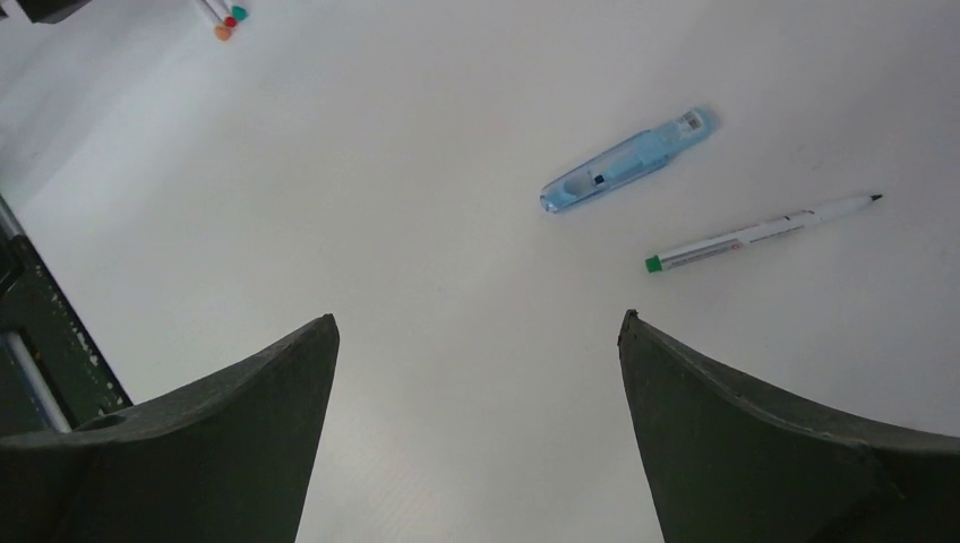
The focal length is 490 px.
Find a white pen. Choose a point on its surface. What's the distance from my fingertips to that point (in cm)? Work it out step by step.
Where the fingertips would meet: pixel (478, 327), depth ≈ 14.9 cm
White pen: pixel (791, 223), depth ≈ 27.9 cm
Forward = object depth − fingertip depth = 27.9 − 14.9 = 13.0 cm
Right of the fingertips ≈ 17.9 cm
Down from the fingertips ≈ -4.5 cm
Straight-line distance = √(forward² + right² + down²) = √(13.0² + 17.9² + (-4.5)²) = 22.6 cm
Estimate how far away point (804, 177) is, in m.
0.291
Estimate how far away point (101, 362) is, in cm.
39.9
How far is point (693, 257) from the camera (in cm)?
29.0
